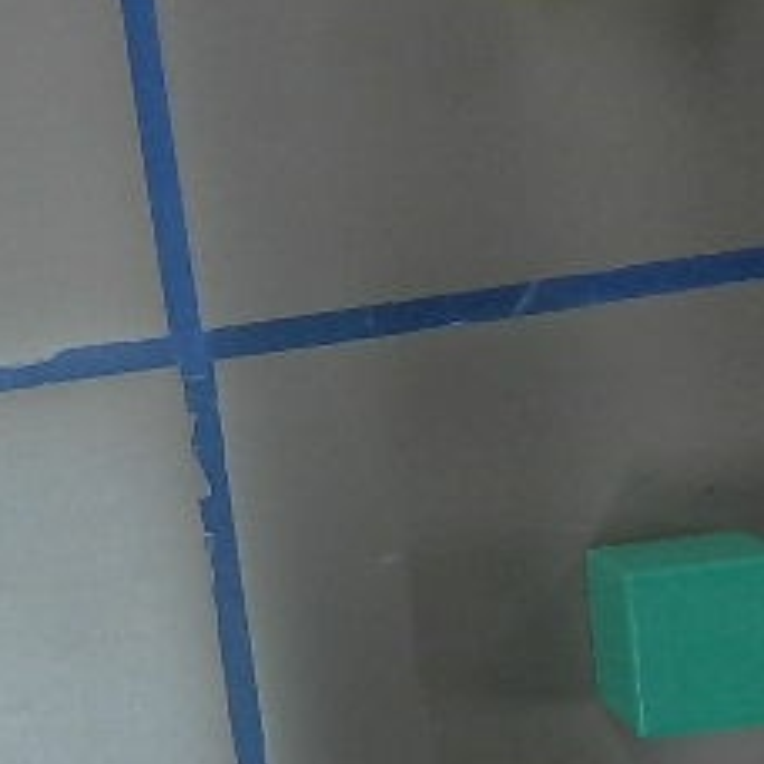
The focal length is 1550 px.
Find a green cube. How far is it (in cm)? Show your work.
Position in the image: (695, 611)
Endpoints: (689, 539), (708, 732)
Span in the image = sqrt((708 - 689)**2 + (732 - 539)**2) = 194 px
Physical span ~ 5.7 cm
Distance from the camera = focal length * physical span / span in the image = 1550 * 5.7 / 194 = 45.5 cm
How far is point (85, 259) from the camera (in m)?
0.47
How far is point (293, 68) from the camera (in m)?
0.46
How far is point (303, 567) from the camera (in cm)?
48.8
